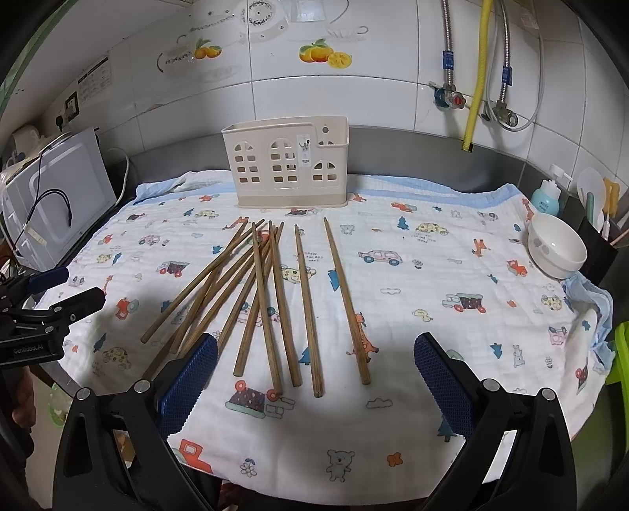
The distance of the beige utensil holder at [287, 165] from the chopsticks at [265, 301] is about 21.5 centimetres.
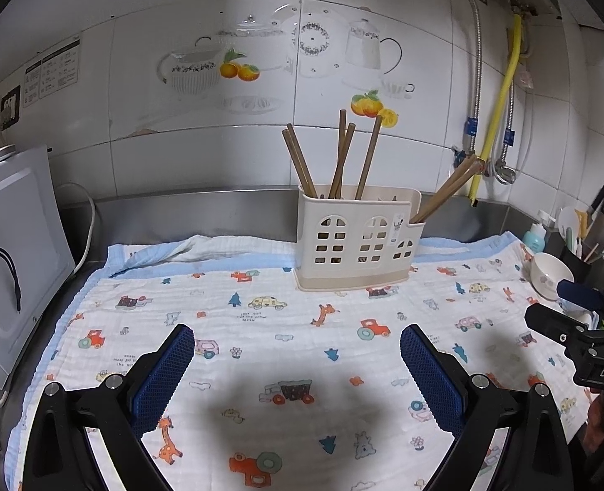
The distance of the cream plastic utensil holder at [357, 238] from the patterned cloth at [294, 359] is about 17.5 centimetres.
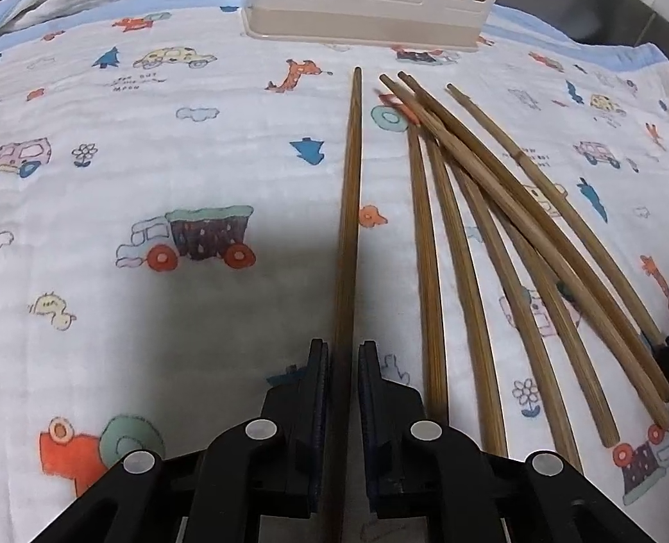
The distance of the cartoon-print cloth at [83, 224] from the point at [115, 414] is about 7.7 centimetres.
